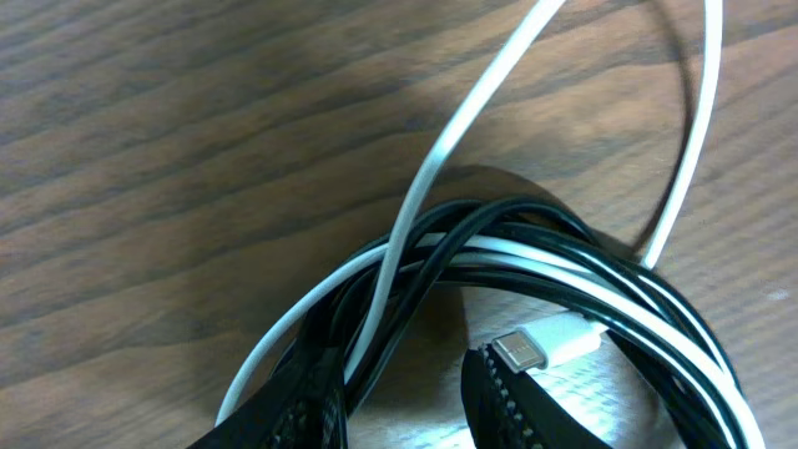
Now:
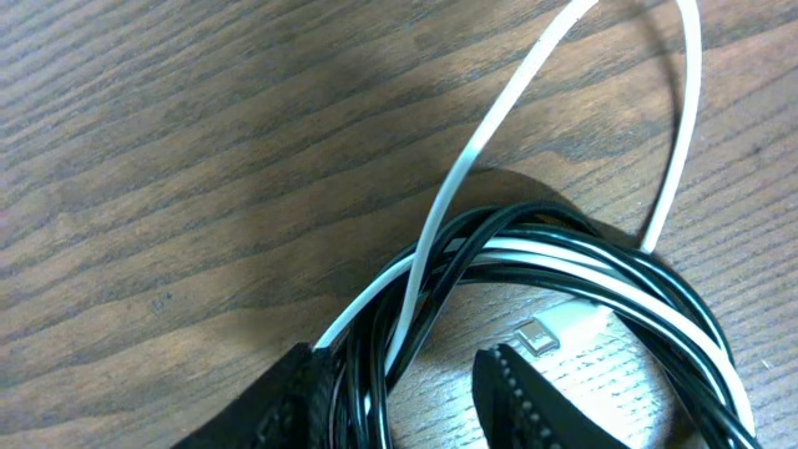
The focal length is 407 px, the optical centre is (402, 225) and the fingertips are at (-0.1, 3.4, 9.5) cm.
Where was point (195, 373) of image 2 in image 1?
[71, 426]
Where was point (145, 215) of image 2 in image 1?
[6, 232]
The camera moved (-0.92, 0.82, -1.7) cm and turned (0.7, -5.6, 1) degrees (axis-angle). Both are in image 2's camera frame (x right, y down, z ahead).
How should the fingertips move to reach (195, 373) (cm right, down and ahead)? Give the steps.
Same point in image 1: (71, 426)
Lens distortion: small
Without the rotation = (71, 426) rotated by (-0.7, 5.6, -1) degrees = (134, 423)
Parallax in x = 134 - 195 = -61 px
Pixels from centre = 134 - 402 = -268 px
Depth = (focal length × move right - pixels from centre × move ahead) / parallax = (407 × (-0.92) - (-268) × (-1.7)) / (-61) = (-374.44 - 455.6) / (-61) = -830.04 / (-61) = 13.6 cm
Right of the camera = (x - centre x) × depth / focal length = (195 - 402) × 13.6 / 407 = -6.9 cm
Down from the camera = (y - centre y) × depth / focal length = (373 - 225) × 13.6 / 407 = 4.9 cm
From the fingertips = (right, down, depth) - fingertips = (-6.9, 4.9, 13.6) - (-0.1, 3.4, 9.5) = (-6.8, 1.5, 4.1) cm
Between the fingers? no
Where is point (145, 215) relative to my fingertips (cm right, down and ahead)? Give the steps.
Same point in image 1: (6, 232)
Lens distortion: small
Without the rotation = (6, 232) rotated by (-0.7, 5.6, -1) degrees = (77, 242)
Parallax in x = 77 - 145 = -68 px
Pixels from centre = 77 - 402 = -325 px
Depth = (focal length × move right - pixels from centre × move ahead) / parallax = (407 × (-0.92) - (-325) × (-1.7)) / (-68) = (-374.44 - 552.5) / (-68) = -926.94 / (-68) = 13.6 cm
Right of the camera = (x - centre x) × depth / focal length = (145 - 402) × 13.6 / 407 = -8.6 cm
Down from the camera = (y - centre y) × depth / focal length = (215 - 225) × 13.6 / 407 = -0.3 cm
From the fingertips = (right, down, depth) - fingertips = (-8.6, -0.3, 13.6) - (-0.1, 3.4, 9.5) = (-8.5, -3.7, 4.1) cm
Between the fingers? no
